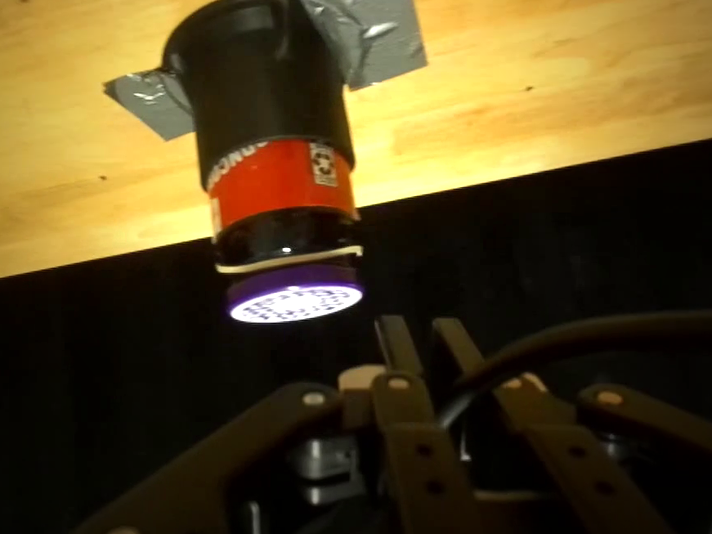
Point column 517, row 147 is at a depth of 493 mm.
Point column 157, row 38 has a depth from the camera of 284 mm.
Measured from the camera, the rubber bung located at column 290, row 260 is 261 mm away.
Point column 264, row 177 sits 263 mm from the camera.
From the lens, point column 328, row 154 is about 277 mm away.
